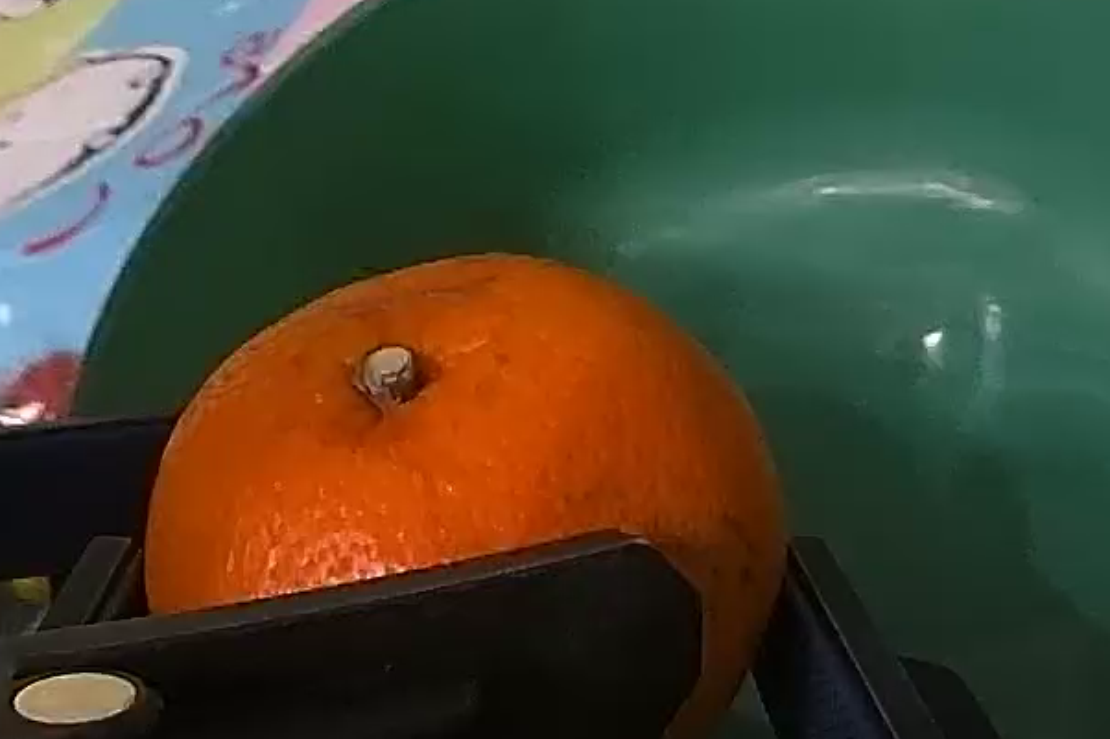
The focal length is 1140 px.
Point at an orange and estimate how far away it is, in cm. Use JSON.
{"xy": [454, 410], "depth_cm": 9.4}
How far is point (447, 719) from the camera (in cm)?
6.8
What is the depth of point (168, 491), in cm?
10.3
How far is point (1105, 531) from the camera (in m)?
0.17
